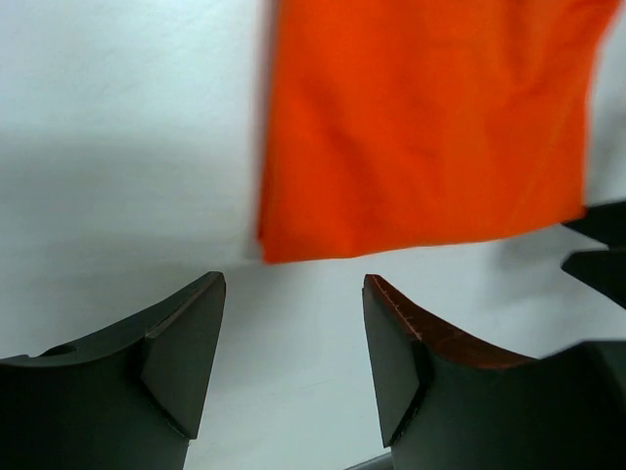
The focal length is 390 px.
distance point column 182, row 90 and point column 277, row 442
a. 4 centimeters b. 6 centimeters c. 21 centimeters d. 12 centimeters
c
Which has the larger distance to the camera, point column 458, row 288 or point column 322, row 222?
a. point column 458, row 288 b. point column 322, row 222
a
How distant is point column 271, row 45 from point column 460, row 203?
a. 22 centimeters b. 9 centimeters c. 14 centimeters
c
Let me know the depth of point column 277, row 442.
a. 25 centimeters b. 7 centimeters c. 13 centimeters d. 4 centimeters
a
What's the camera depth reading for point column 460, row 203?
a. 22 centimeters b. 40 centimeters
a
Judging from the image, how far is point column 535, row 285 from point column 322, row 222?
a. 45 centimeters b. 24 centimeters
b
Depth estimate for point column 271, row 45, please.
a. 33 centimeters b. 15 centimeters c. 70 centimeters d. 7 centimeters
b
